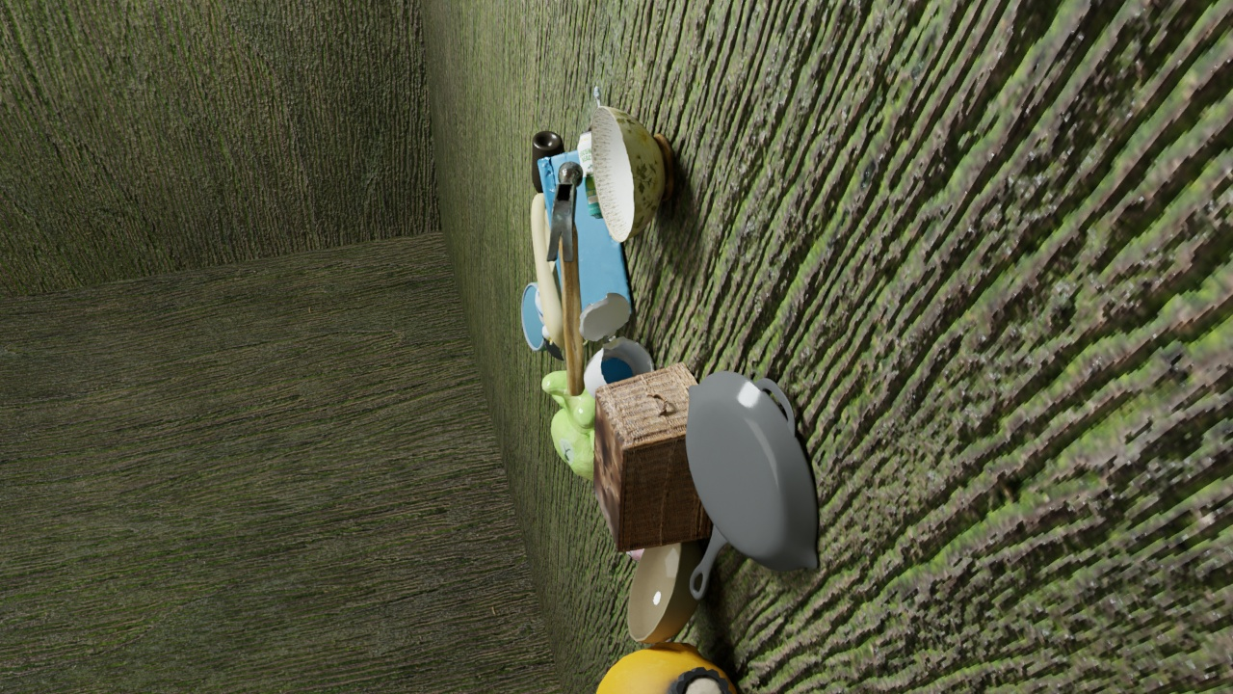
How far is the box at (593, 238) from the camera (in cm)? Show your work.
Endpoints: (572, 151), (629, 302)
Actual span ≈ 22.1 cm
Apparent span = √((629 - 572)² + (302 - 151)²) = 161 px
Focal length ≈ 880 px
Distance = focal length · actual span / apparent span = 880 · 22.1 / 161 = 120.8 cm
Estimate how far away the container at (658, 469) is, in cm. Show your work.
Endpoints: (637, 375), (656, 547)
Actual span ≈ 19.7 cm
Apparent span = √((656 - 637)² + (547 - 375)²) = 173 px
Distance = focal length · actual span / apparent span = 880 · 19.7 / 173 = 100.2 cm
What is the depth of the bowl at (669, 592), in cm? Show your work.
Endpoints: (668, 544), (658, 643)
Actual span ≈ 12.2 cm
Apparent span = √((668 - 658)² + (643 - 544)²) = 100 px
Distance = focal length · actual span / apparent span = 880 · 12.2 / 100 = 107.4 cm
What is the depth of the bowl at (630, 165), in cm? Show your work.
Endpoints: (614, 107), (618, 242)
Actual span ≈ 14.3 cm
Apparent span = √((618 - 614)² + (242 - 107)²) = 135 px
Distance = focal length · actual span / apparent span = 880 · 14.3 / 135 = 93.2 cm
